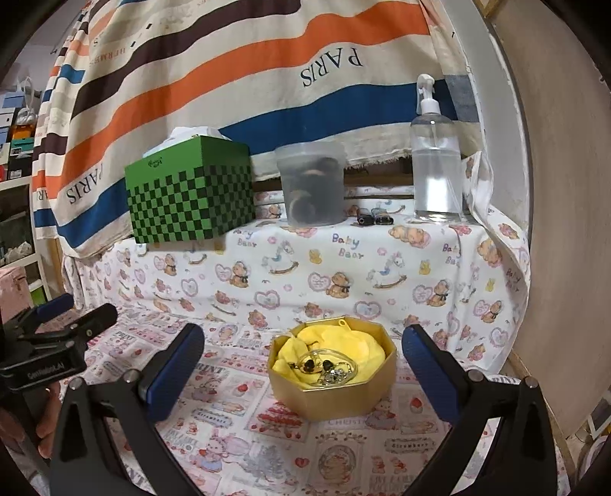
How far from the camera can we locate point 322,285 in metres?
0.291

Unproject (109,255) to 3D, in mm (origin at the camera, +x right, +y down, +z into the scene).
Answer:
(-417, -4, 375)

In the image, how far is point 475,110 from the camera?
18.7 centimetres

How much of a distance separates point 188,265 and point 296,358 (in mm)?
215

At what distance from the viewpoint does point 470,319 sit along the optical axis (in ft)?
0.820

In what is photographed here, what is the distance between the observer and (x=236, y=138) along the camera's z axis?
1.139 feet

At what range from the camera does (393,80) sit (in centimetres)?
25.4

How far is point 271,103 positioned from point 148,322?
1.385 ft

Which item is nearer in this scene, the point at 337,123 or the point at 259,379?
the point at 259,379

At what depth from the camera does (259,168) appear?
0.363 meters

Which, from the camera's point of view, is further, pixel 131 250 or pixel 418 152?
pixel 131 250

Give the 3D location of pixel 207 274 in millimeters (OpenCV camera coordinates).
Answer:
(-139, 25, 320)

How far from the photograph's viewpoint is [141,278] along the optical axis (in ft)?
1.186

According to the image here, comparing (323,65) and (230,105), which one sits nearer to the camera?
(323,65)

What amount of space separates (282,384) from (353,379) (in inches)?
2.42

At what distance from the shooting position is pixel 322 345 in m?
0.253

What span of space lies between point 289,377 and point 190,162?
0.267 metres
